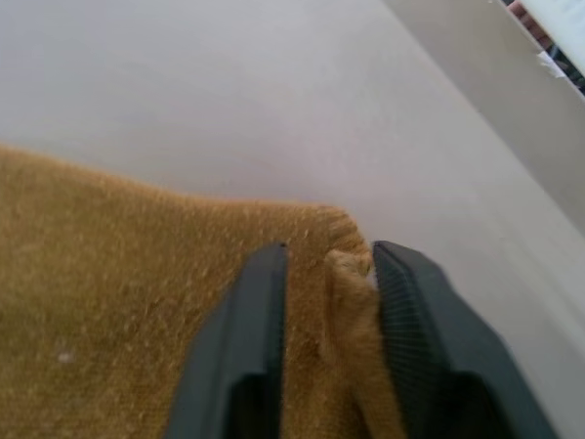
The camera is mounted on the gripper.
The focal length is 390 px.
Query: Tell me which of the point at column 469, row 331 and the point at column 348, row 366 is more distant from the lens.
Result: the point at column 348, row 366
Query: Let me know whether the point at column 67, row 173 is farther from the camera than 180 millimetres. Return a boolean.
Result: false
Query: In three-dimensional space, how far apart are the point at column 278, row 246 and the point at column 469, row 331?
Result: approx. 41 millimetres
Query: I'm wondering how far the point at column 67, row 173 is from the point at column 348, row 366.
Result: approx. 81 millimetres
